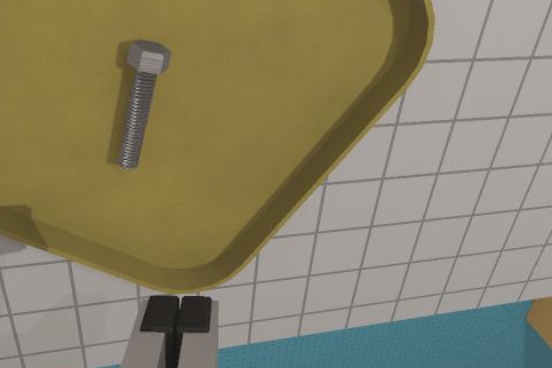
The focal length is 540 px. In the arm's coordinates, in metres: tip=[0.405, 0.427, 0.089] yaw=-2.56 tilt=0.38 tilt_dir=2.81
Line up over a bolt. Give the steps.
Bolt: at (141, 94)
Where the gripper would land: (147, 149)
Offset right in the picture ≈ -0.002 m
Offset up in the picture ≈ 0.036 m
Picture right, in the arm's axes = (cos(yaw), sin(yaw)) = (cos(-2.56), sin(-2.56)) = (-0.836, -0.549)
Picture up, in the arm's axes = (-sin(yaw), cos(yaw)) = (0.549, -0.836)
Move = offset right × picture right + offset up × picture up = -0.002 × (-0.836, -0.549) + 0.036 × (0.549, -0.836) = (0.021, -0.029) m
Goal = tip + move = (0.405, 0.427) + (0.021, -0.029) = (0.426, 0.398) m
Length of the move = √(0.021² + (-0.029)²) = 0.036 m
Already lined up (within 0.02 m)? 0.036 ≥ 0.02, so no
